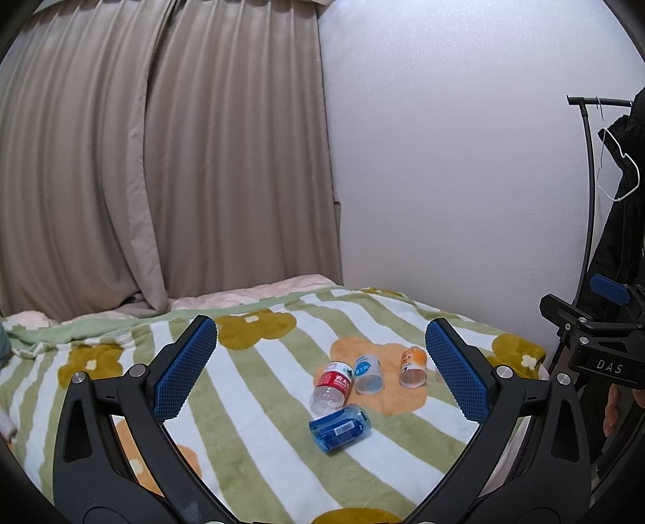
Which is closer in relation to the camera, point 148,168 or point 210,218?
point 148,168

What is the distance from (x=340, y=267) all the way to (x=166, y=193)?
0.964 m

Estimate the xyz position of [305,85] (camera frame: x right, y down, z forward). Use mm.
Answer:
(-93, -940, 1216)

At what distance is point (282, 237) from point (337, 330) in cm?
72.6

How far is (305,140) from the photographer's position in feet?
4.130

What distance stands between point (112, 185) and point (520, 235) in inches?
56.70

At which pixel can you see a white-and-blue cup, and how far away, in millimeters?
[368,374], 438 millimeters

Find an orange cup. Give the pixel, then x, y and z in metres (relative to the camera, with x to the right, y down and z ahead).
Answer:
(413, 367), at (0.184, 0.238, 0.434)

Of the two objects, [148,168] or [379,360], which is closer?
[379,360]

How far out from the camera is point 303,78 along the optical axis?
1.203 metres

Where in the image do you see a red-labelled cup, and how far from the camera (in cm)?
(331, 387), 41.4 cm

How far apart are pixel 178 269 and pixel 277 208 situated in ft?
1.879

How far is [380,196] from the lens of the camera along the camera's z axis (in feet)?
3.521

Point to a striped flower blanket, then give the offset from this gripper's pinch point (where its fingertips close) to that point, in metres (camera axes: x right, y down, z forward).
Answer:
[258,435], offset (-0.111, 0.295, 0.206)

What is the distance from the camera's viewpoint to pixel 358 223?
1213 mm

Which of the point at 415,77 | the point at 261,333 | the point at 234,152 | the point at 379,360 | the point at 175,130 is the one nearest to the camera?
the point at 379,360

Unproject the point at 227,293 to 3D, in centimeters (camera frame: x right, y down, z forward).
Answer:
(-41.2, 19.6, 102.9)

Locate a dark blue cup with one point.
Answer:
[340, 428]

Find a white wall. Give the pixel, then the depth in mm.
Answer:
(444,181), 808 mm

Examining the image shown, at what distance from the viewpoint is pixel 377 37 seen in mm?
870

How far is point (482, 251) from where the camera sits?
722 mm

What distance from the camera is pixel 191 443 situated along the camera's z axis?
0.291 m

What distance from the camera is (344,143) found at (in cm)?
121.2
